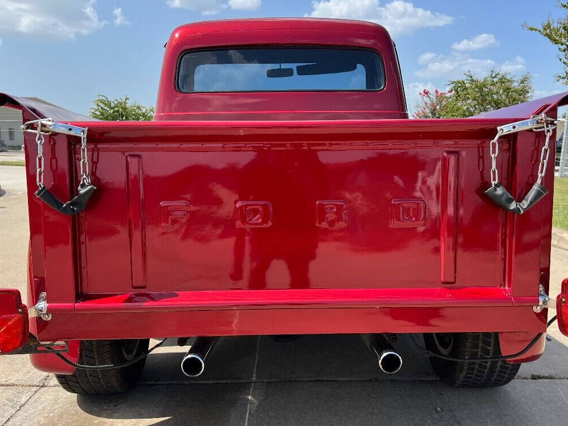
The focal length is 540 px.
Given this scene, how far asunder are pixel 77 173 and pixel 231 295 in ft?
2.50

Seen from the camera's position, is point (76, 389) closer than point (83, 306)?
No

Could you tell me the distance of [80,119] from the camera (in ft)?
9.18

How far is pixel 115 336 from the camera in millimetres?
2146

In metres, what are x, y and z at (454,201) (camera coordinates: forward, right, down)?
(2.14, 0.68, -0.04)

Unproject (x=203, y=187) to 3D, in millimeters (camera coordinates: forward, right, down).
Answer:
(2134, -320, -102)

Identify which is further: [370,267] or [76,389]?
[76,389]

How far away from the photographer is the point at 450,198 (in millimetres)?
2142

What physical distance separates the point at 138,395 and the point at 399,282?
177 centimetres

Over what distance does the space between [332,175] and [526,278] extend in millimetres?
884

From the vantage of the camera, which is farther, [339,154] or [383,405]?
[383,405]

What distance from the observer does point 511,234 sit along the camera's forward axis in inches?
84.4

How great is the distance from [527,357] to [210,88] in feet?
9.26

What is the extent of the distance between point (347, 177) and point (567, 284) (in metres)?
0.99

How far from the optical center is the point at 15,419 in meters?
2.83

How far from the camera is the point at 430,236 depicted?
2178mm

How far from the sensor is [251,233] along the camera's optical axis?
216 centimetres

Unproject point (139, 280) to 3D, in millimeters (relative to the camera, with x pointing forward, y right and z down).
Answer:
(2170, -585, 273)

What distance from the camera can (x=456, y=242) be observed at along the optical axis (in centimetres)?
217

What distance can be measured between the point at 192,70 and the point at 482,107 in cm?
2717

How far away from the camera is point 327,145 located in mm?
2140
